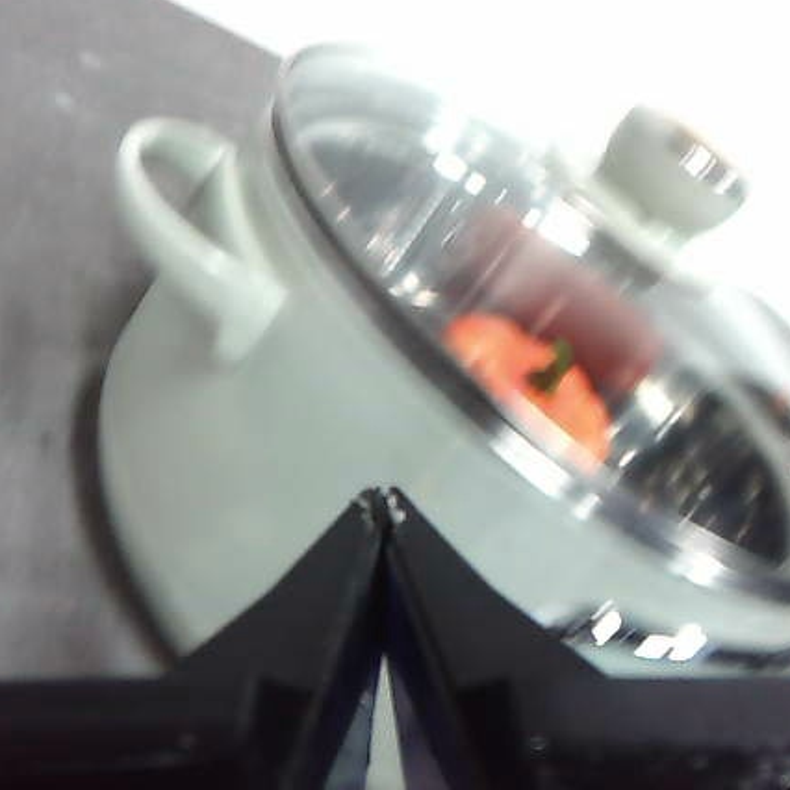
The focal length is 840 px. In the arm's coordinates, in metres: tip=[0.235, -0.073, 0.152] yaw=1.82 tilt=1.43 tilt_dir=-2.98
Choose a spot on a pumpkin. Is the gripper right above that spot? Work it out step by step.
Pumpkin: pixel (533, 373)
Where the gripper would land: below the image
Gap right in the image ~ 0.090 m
Gap up in the image ~ 0.169 m
Image right, in the arm's axes = (cos(yaw), sin(yaw)) = (cos(1.82), sin(1.82)) = (-0.247, 0.969)
Image up, in the arm's axes = (-sin(yaw), cos(yaw)) = (-0.969, -0.247)
Move = gap right * image right + gap up * image up = 0.090 * (-0.247, 0.969) + 0.169 * (-0.969, -0.247) = (-0.186, 0.045) m
Goal = tip + move = (0.235, -0.073) + (-0.186, 0.045) = (0.049, -0.028) m
Distance to move = sqrt((-0.186)**2 + 0.045**2) = 0.191 m
Lined up (within 0.02 m)? 0.191 >= 0.02, so no
